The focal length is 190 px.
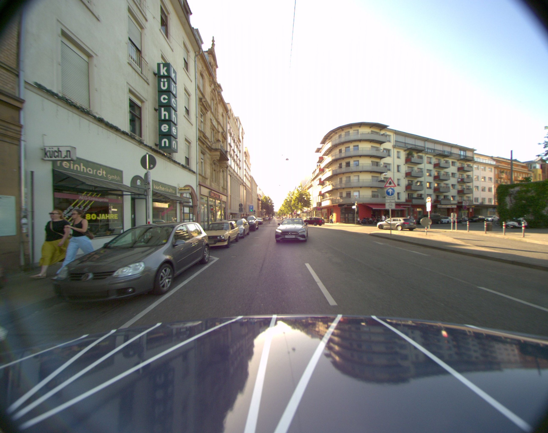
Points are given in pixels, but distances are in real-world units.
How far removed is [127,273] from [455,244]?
13.5 metres

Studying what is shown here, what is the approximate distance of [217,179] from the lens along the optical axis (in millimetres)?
22600

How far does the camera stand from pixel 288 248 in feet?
31.1

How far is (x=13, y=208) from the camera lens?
16.4 ft

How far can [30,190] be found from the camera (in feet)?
17.3

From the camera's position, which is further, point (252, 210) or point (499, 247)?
point (252, 210)

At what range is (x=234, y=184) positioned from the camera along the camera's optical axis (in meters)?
31.9

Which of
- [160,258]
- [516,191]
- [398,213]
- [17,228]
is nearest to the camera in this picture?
[160,258]

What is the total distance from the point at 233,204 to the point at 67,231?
2688 centimetres

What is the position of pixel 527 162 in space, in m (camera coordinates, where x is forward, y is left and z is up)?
(67.39, -88.40, 19.70)

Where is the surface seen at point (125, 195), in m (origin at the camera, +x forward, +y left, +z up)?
(7.51, 5.84, 0.91)

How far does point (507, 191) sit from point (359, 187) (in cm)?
1749

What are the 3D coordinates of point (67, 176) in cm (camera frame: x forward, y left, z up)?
(632, 680, 138)

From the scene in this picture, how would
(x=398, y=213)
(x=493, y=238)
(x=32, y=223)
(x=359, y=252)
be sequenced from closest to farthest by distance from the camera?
(x=32, y=223) → (x=359, y=252) → (x=493, y=238) → (x=398, y=213)

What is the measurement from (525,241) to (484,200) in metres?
61.8

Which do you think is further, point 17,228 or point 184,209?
point 184,209

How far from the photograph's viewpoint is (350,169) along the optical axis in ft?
113

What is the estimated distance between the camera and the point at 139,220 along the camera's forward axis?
10.1 meters

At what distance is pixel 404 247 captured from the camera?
990 cm

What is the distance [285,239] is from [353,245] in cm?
419

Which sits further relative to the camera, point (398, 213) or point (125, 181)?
point (398, 213)

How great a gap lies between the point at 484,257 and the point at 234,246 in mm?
10667

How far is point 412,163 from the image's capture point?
40.6 meters
